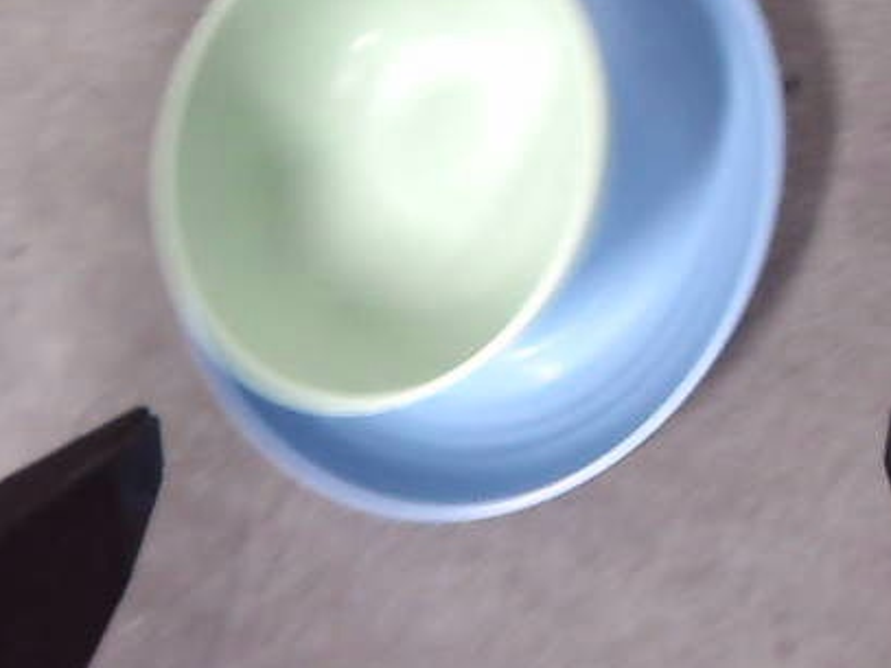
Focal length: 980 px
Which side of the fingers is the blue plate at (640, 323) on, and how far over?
right 3.3 centimetres
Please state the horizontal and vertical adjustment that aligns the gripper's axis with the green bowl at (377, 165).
left 4.8 centimetres, then down 3.3 centimetres
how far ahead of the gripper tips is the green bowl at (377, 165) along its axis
19.9 centimetres
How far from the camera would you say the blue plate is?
28.2 centimetres
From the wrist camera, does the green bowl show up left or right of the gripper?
left
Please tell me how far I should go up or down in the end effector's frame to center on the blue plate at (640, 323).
down 6.2 centimetres
